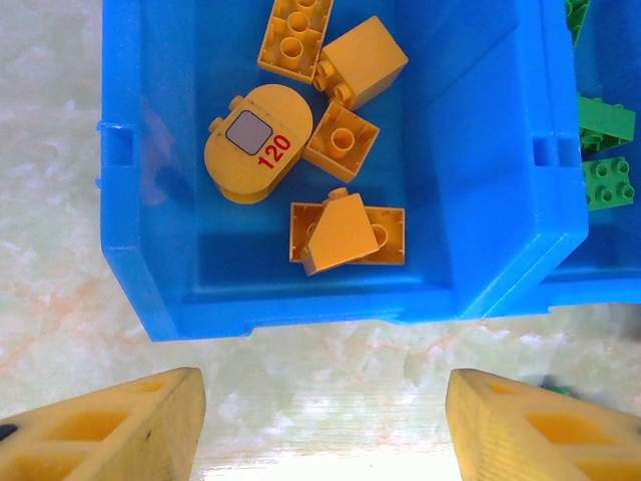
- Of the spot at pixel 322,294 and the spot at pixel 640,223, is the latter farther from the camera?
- yes
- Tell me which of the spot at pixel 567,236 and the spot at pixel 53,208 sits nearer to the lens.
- the spot at pixel 567,236
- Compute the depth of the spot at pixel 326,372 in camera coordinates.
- ~23.2 centimetres
